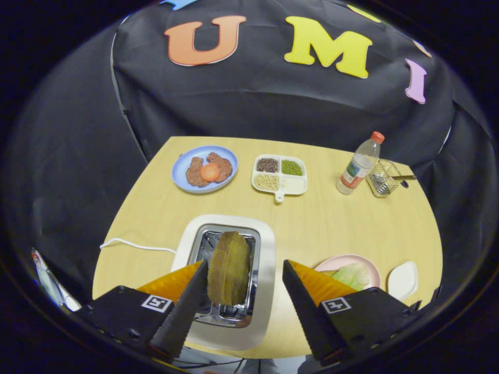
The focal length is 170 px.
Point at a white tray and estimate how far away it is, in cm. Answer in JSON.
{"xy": [291, 182], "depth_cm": 46.9}
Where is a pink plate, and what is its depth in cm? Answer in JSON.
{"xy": [335, 263], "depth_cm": 30.7}
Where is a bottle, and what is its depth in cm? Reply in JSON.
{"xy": [365, 157], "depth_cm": 35.2}
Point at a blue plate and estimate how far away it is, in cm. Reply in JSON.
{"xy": [199, 152], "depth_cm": 52.9}
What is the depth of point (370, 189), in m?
0.48
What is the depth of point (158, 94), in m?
0.51
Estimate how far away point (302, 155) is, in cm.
57.2
